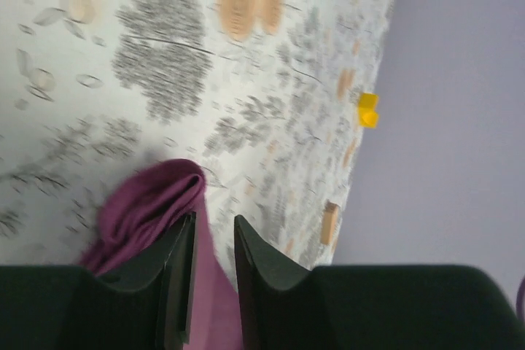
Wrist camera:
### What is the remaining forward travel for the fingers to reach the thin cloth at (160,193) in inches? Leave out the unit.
0.2

